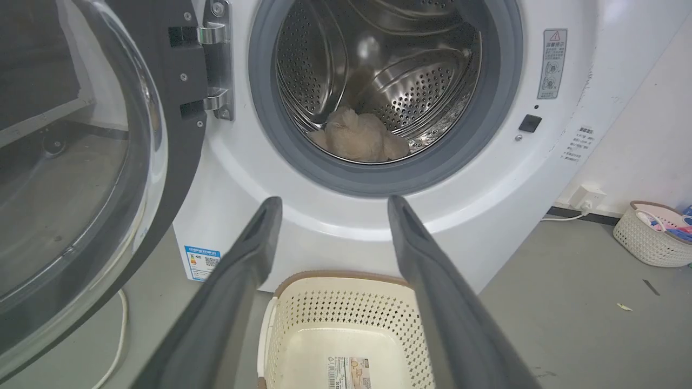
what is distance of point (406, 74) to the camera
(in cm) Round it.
68
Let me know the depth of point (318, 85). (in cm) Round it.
71
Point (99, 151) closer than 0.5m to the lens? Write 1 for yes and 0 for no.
1
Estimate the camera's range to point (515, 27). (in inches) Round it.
11
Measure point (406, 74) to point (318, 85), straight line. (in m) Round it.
0.23
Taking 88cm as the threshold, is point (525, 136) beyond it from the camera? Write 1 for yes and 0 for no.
0
